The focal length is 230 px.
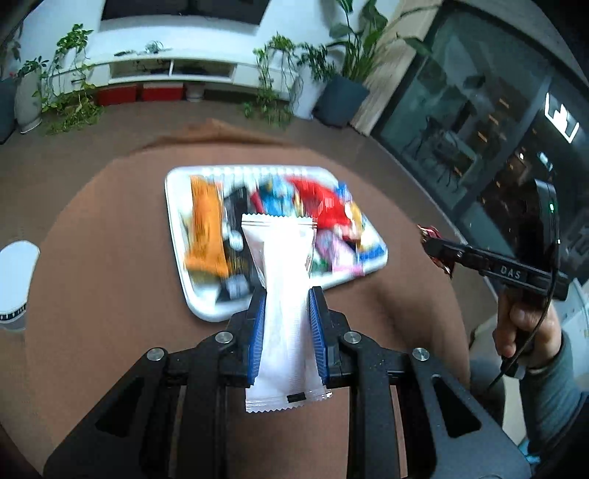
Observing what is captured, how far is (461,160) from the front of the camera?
213.8cm

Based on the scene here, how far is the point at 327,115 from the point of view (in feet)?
6.794

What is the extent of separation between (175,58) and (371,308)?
188.2cm

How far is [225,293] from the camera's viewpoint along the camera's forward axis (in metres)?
0.213

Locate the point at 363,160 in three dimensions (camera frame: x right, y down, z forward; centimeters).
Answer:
(71.1, -70.0, 195.3)

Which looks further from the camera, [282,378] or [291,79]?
[291,79]

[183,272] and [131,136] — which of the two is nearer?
[183,272]

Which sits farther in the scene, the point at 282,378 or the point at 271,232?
the point at 271,232

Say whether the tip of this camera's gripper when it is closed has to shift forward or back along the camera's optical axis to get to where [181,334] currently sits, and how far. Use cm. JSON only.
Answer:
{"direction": "forward", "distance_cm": 6.8}

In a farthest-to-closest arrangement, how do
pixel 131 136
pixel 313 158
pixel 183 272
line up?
pixel 131 136 > pixel 313 158 > pixel 183 272

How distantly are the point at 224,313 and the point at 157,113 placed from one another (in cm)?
168.3

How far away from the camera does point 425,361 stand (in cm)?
6.0

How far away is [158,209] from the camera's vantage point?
0.280 meters

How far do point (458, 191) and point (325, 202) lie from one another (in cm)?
276.6

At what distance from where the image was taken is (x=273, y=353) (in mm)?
107

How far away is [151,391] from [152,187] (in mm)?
324

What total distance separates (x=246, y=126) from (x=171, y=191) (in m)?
1.483

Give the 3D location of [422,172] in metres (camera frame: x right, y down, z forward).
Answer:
(1.688, -0.798, 2.404)

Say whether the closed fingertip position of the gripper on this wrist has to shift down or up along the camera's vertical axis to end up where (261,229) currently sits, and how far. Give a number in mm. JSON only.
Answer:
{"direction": "up", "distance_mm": 39}

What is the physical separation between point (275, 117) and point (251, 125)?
0.935ft

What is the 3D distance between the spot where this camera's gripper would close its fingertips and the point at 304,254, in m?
0.027

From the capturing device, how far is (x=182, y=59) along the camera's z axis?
3.819 ft

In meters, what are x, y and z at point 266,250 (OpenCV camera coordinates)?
(-0.013, 0.009, 0.138)

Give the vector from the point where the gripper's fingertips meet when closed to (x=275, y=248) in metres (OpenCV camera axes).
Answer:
(-0.007, -0.027, 0.009)

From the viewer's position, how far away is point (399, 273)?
1.190 ft

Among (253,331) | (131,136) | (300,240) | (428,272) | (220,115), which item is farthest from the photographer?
(220,115)

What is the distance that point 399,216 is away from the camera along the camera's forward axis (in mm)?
494
